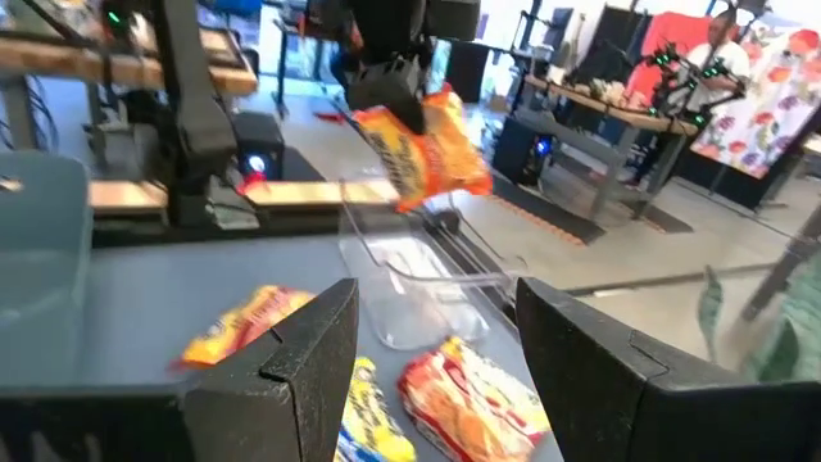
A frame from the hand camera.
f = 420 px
Q1. Using the camera on my hand, how far up or down is the orange packet at pixel column 252, row 318 from where I point? Reply in plain English.
A1. 15.1 cm down in the tool frame.

Q2. what is distance of the orange packet at pixel column 252, row 318 to the camera
Reply in plain English.
A2. 37.2 cm or so.

